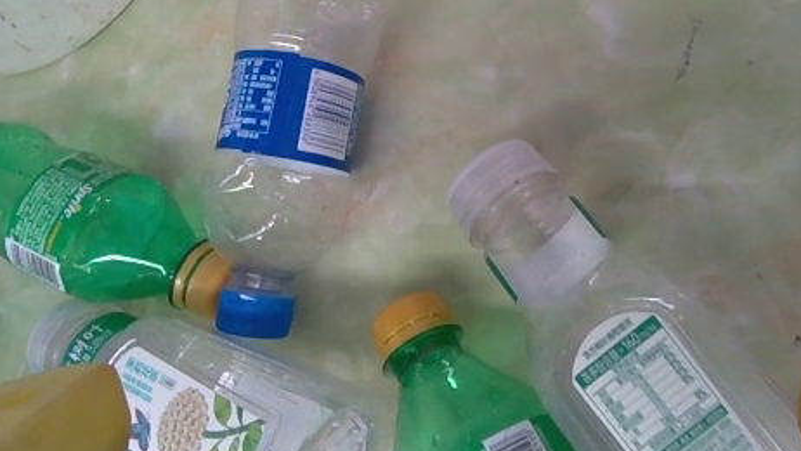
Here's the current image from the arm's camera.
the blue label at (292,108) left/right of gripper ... left
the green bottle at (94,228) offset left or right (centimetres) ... left 15.2
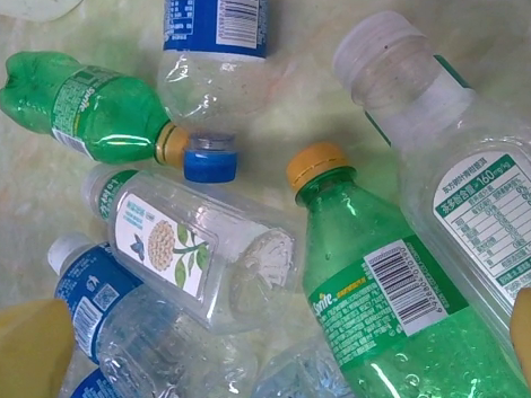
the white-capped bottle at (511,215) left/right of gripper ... right
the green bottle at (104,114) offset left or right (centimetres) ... left 11.2
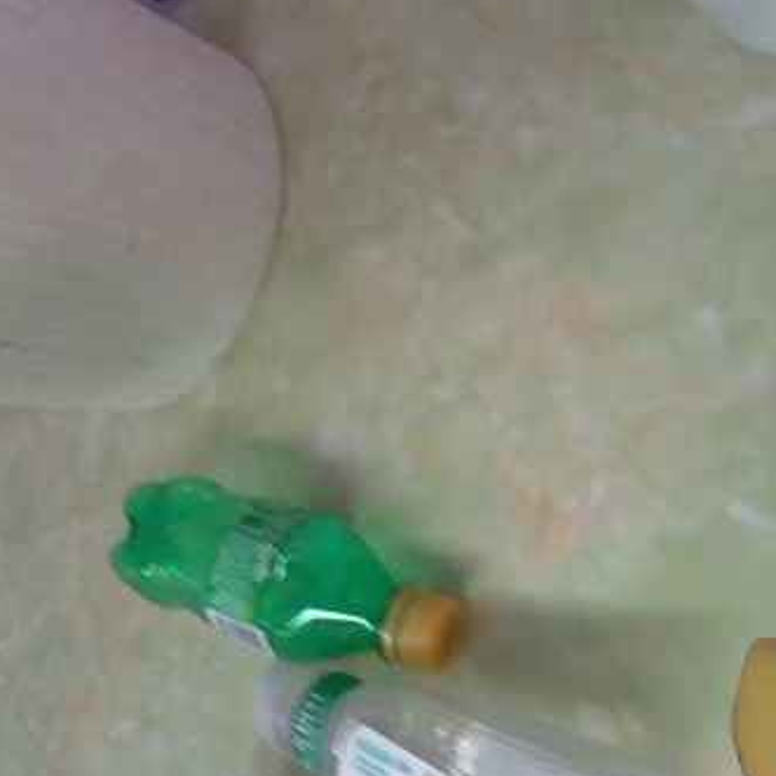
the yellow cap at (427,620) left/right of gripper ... right
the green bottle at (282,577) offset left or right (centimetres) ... right 0.7
